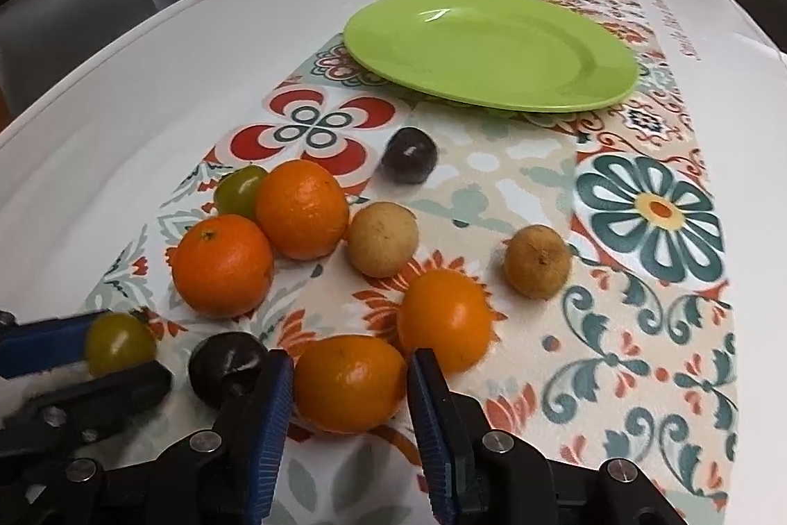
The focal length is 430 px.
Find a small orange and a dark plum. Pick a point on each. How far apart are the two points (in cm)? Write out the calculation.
Small orange: pixel (350, 384), depth ≈ 11.4 cm
Dark plum: pixel (227, 370), depth ≈ 12.9 cm
Gap in the image plane ≈ 3.9 cm
Depth gap = 12.9 - 11.4 = 1.5 cm
Total distance = √(gap in the image plane² + depth gap²) = √(3.9² + 1.5²) = 4.2 cm
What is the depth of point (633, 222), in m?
0.174
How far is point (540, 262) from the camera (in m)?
0.141
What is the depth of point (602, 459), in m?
0.113
